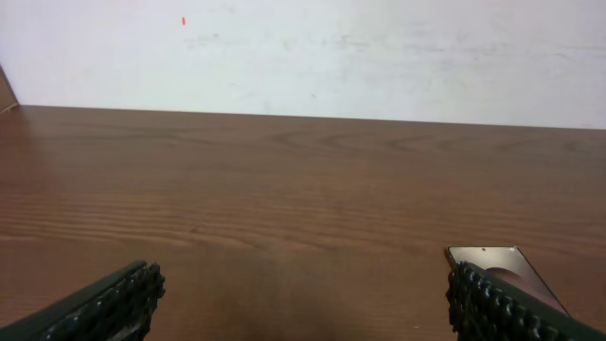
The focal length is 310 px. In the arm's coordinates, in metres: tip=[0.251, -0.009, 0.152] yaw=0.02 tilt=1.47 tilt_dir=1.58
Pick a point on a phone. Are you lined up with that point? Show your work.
Phone: pixel (488, 256)
Spot straight below the gripper: below the image
Gap right in the image ≈ 0.198 m
Gap up in the image ≈ 0.159 m
Image right, in the arm's axes = (cos(yaw), sin(yaw)) = (cos(0.02), sin(0.02)) = (1.000, 0.020)
Image up, in the arm's axes = (-sin(yaw), cos(yaw)) = (-0.020, 1.000)
Move = gap right · image right + gap up · image up = 0.198 · (1.000, 0.020) + 0.159 · (-0.020, 1.000) = (0.195, 0.163) m
Target = tip + move = (0.251, -0.009) + (0.195, 0.163) = (0.446, 0.154) m
Length of the move = √(0.195² + 0.163²) = 0.254 m
Lined up (within 0.02 m)? 0.254 ≥ 0.02, so no
